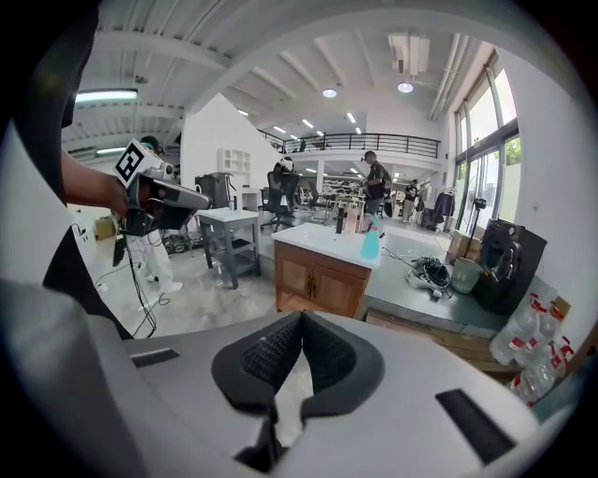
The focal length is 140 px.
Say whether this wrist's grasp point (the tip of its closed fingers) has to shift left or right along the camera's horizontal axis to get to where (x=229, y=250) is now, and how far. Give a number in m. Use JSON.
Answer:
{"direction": "left", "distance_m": 0.718}

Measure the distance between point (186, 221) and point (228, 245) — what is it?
119.4cm

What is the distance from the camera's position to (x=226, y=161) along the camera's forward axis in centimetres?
353.7

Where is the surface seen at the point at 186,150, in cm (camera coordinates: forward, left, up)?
(223.4, 244.8, 191.0)

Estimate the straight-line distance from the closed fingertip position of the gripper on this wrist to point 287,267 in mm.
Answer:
826

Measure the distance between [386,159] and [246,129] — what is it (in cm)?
562.8

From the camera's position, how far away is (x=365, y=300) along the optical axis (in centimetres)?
109.7

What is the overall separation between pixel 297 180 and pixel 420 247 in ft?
8.667

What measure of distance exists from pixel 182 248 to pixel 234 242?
4.757 feet

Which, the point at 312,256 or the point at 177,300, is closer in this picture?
the point at 312,256

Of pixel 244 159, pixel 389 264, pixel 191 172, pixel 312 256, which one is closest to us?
pixel 312 256

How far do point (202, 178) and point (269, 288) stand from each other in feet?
8.653

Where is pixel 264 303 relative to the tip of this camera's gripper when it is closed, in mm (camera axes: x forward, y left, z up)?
(1231, 359, -590)

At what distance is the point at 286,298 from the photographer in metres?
1.118

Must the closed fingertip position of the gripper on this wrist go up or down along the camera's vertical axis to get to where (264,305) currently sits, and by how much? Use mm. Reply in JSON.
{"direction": "down", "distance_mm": 602}

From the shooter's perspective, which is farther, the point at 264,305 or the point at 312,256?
the point at 264,305

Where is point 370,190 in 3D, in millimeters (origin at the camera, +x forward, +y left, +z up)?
(2333, -1245, 888)

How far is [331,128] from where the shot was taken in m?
5.949

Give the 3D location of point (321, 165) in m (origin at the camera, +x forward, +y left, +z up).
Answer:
(6.325, -0.990, 3.585)

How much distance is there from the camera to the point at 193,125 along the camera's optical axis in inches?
84.99

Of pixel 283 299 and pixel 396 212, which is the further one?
pixel 396 212

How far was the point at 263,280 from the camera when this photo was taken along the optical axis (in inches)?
66.80

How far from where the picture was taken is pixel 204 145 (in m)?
2.723

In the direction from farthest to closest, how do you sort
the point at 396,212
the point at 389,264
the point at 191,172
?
1. the point at 396,212
2. the point at 191,172
3. the point at 389,264

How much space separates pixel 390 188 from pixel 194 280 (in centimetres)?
325.9

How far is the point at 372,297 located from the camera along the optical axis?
107.7 cm

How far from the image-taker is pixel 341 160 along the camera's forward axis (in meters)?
5.915
